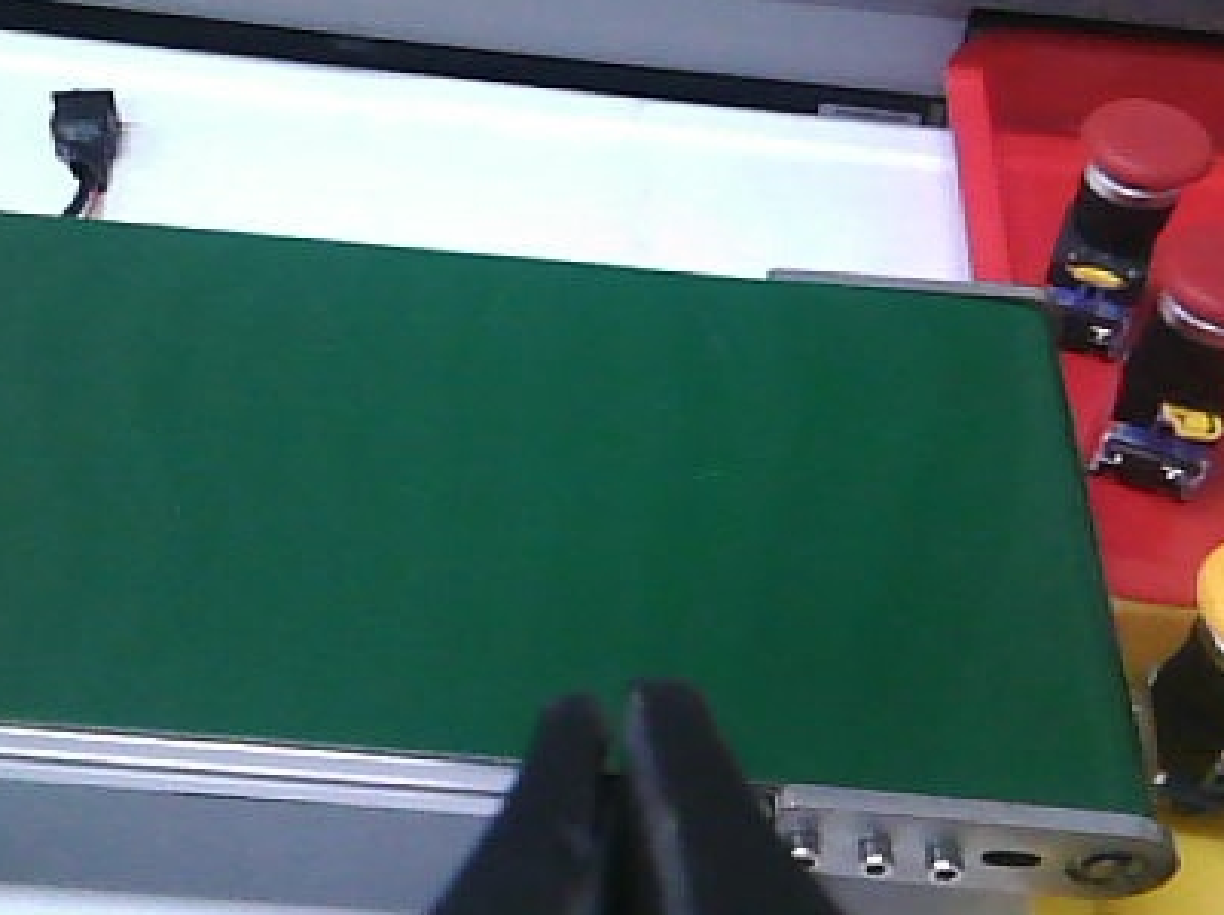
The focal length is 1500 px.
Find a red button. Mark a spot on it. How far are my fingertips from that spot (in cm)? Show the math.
Where the fingertips would meet: pixel (649, 810), depth ≈ 11.7 cm
Red button: pixel (1146, 141), depth ≈ 43.6 cm
Ahead = object depth - fingertip depth = 43.6 - 11.7 = 31.9 cm
Right of the fingertips ≈ 15.1 cm
Down from the fingertips ≈ -10.6 cm
Distance = sqrt(ahead^2 + right^2 + down^2) = sqrt(31.9^2 + 15.1^2 + (-10.6)^2) = 36.9 cm
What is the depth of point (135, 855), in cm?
33.2
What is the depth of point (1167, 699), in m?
0.360
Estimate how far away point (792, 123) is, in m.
0.560
